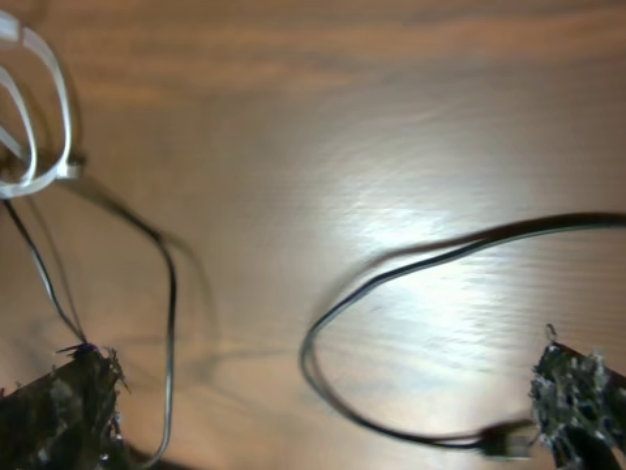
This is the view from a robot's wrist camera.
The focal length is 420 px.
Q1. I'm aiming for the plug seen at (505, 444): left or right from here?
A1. right

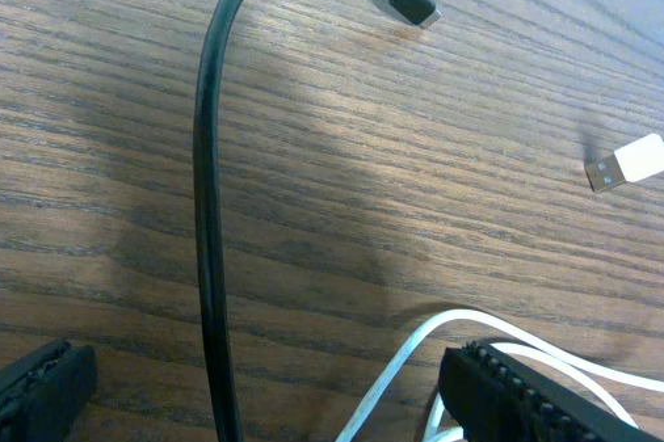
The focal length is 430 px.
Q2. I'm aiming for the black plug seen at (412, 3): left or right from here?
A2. right

